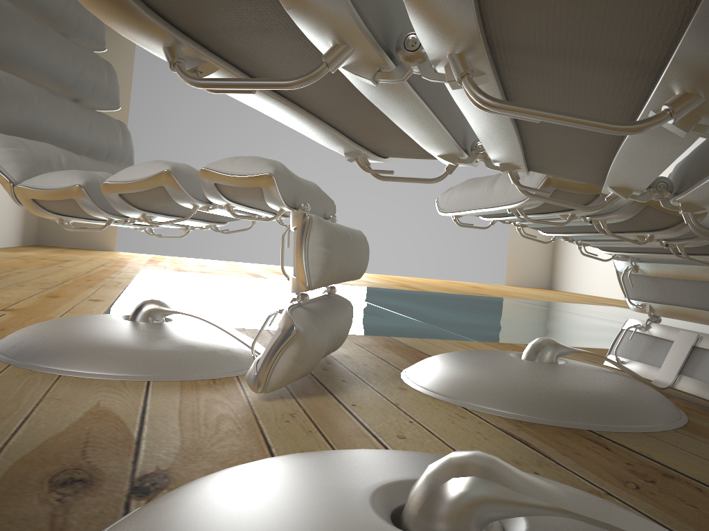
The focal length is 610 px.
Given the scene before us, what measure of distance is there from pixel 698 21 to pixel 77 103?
152cm

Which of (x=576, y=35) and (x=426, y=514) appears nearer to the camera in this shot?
(x=576, y=35)

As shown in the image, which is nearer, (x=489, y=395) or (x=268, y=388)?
(x=268, y=388)

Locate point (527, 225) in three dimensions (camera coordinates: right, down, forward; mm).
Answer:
(389, -48, 1376)

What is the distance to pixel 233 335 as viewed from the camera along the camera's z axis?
48.1 inches

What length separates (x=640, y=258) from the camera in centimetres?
143

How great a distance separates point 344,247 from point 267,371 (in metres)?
0.24

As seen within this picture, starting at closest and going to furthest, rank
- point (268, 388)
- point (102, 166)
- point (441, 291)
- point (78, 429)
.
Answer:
point (78, 429), point (268, 388), point (102, 166), point (441, 291)

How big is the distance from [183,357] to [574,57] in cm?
95

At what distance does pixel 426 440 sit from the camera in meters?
0.84

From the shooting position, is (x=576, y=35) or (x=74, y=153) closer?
(x=576, y=35)

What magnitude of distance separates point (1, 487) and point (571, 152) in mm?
578

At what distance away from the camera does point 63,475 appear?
1.98 feet

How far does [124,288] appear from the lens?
2.54 metres

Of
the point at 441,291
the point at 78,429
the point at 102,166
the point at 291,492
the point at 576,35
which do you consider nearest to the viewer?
the point at 576,35

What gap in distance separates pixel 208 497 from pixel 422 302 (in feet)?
9.67

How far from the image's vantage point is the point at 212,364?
1.10 meters

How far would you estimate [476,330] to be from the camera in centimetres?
226

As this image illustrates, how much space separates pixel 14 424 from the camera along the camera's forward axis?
741mm

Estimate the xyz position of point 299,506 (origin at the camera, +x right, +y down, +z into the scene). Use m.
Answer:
(-0.04, 0.19, 0.44)

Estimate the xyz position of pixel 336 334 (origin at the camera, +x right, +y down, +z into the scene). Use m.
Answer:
(-0.04, 0.18, 1.22)

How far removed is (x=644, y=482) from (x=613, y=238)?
591 millimetres

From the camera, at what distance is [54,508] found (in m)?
0.53
